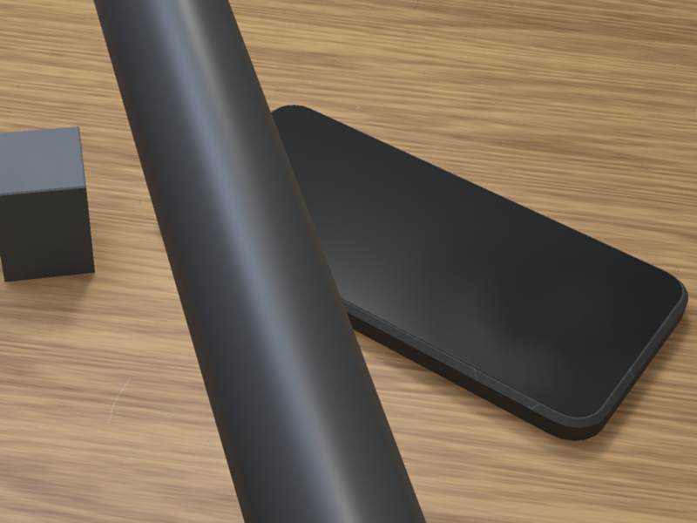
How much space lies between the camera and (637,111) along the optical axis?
41.8 centimetres

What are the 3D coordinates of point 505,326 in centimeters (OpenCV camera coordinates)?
(4.1, 1.7, 32.7)

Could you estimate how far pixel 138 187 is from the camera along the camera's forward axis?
1.224 feet

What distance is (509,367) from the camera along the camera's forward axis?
316 mm

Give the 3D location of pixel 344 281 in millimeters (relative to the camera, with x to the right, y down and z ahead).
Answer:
(-1, 5, 336)

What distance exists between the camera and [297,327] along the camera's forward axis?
16.4cm

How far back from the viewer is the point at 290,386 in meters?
0.16

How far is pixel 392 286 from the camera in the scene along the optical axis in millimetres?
336

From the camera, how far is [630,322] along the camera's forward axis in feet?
1.09

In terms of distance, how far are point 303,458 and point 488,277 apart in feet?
0.64

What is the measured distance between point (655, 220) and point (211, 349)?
0.780 ft

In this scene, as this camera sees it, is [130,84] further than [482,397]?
No

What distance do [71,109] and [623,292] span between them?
0.18m

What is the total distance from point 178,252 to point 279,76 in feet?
0.82

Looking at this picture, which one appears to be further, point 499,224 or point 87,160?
point 87,160

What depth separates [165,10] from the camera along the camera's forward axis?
0.20 m

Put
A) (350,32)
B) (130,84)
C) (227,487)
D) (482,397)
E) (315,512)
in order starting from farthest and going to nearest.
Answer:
1. (350,32)
2. (482,397)
3. (227,487)
4. (130,84)
5. (315,512)

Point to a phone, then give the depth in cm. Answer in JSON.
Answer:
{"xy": [479, 280], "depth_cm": 34.0}
